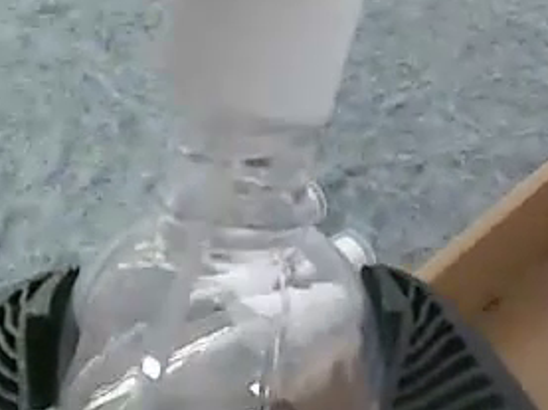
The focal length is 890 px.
- When you look at this picture and think about how far things are from the camera, which would you say is nearer, the spot at [12, 195] or the spot at [394, 82]?
- the spot at [12, 195]
- If you stretched a string from the spot at [400, 82] straight to the spot at [12, 195], how long would it be?
- 17.1 centimeters
- Now determine: the spot at [396, 323] or the spot at [319, 169], which is farther from the camera?
- the spot at [319, 169]
